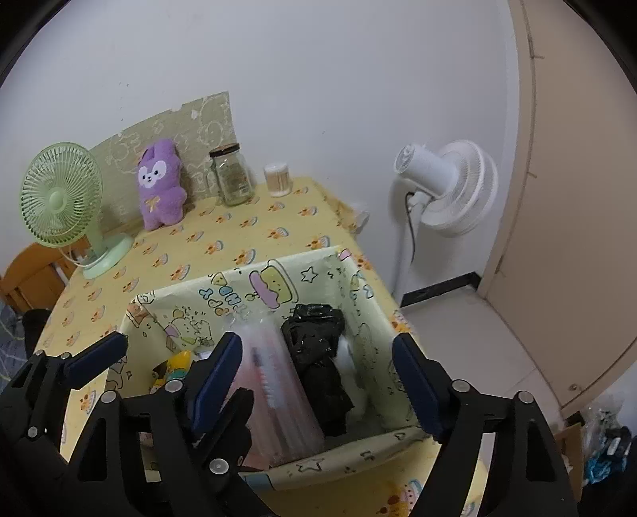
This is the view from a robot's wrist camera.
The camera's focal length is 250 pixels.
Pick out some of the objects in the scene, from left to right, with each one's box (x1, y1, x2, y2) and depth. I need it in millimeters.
purple plush toy: [138, 139, 187, 231]; 473 mm
glass jar: [209, 143, 254, 206]; 479 mm
white standing fan: [393, 140, 498, 305]; 519 mm

